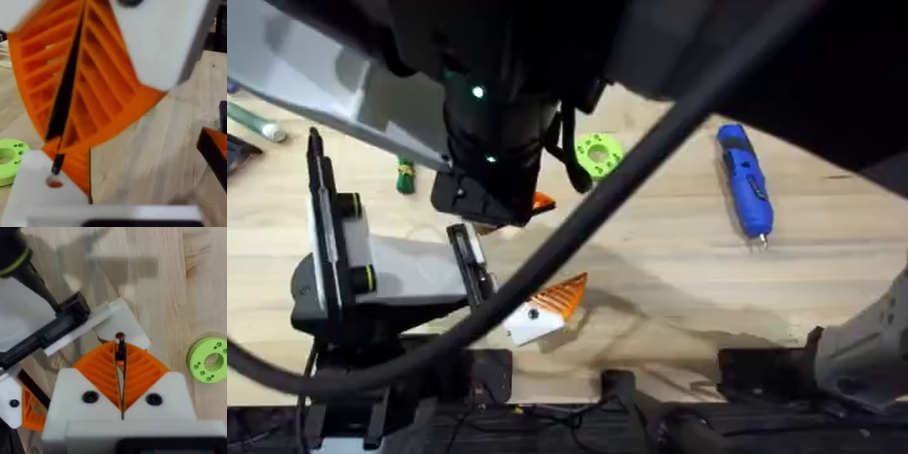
Q1. Looking at this photo, is the lime-green disc near (0,161) farther from the camera than the white holder near (37,191)?
A1. Yes

Q2. Please tell me the depth of pixel (97,26) as seen from the camera. Reply in plain English.
A2. Looks like 110 mm.

Q3. please estimate depth for pixel (99,47)
Reply in plain English.
A3. About 115 mm from the camera.

Q4. What distance is there between the white holder near (37,191) and the lime-green disc near (0,161)? Reply in plain English.
A4. Just about 303 mm.

Q5. I'd like to know how much farther pixel (219,197) is than pixel (68,85) from where the camera is. Reply in plain English.
A5. It's 237 mm farther away.

